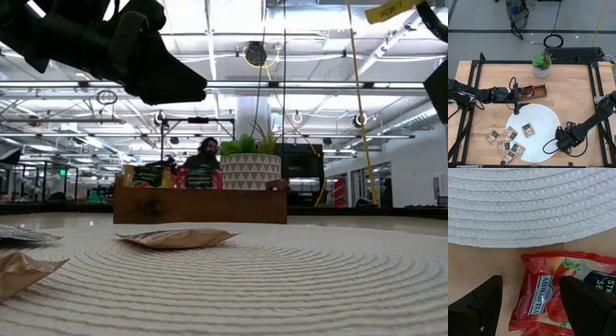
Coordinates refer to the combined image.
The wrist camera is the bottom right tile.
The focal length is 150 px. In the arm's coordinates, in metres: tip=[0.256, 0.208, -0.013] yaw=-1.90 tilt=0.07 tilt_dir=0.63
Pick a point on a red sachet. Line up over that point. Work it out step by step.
Red sachet: pixel (553, 307)
Spot straight below the gripper: (531, 278)
Error right in the picture: about 0.015 m
Error up in the picture: about -0.013 m
Picture right, in the arm's axes = (cos(yaw), sin(yaw)) = (cos(-1.90), sin(-1.90)) = (-0.323, -0.946)
Picture up, in the arm's axes = (-sin(yaw), cos(yaw)) = (0.946, -0.323)
Move = error right * picture right + error up * picture up = 0.015 * (-0.323, -0.946) + (-0.013) * (0.946, -0.323) = (-0.017, -0.010) m
Target = tip + move = (0.256, 0.208) + (-0.017, -0.010) = (0.239, 0.198) m
Distance to move = sqrt((-0.017)^2 + (-0.010)^2) = 0.01972 m
Lined up already (within 0.02 m)? 0.01972 < 0.02, so yes
